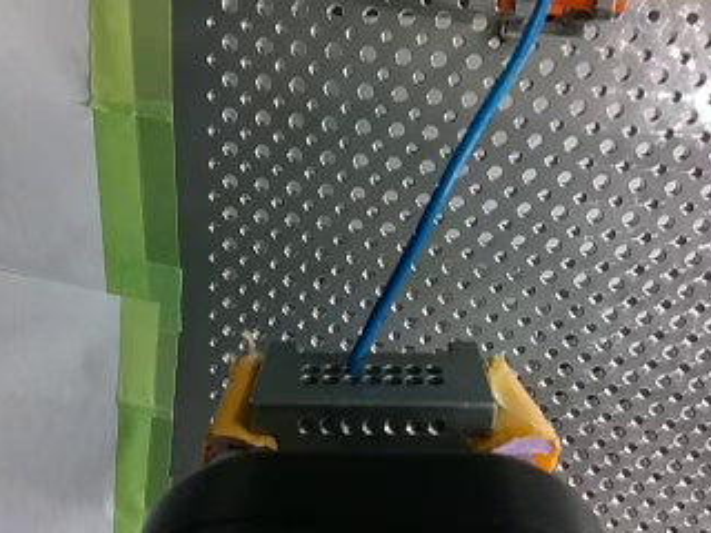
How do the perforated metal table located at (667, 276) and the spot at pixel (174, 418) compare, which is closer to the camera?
The perforated metal table located at (667, 276)
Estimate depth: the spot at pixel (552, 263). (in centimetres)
40.4 centimetres
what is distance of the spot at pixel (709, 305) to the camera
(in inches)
15.8 inches
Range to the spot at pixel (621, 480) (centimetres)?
44.4 centimetres
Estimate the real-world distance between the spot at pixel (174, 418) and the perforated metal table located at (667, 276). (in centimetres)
33.8 centimetres
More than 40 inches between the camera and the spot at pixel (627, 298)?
No
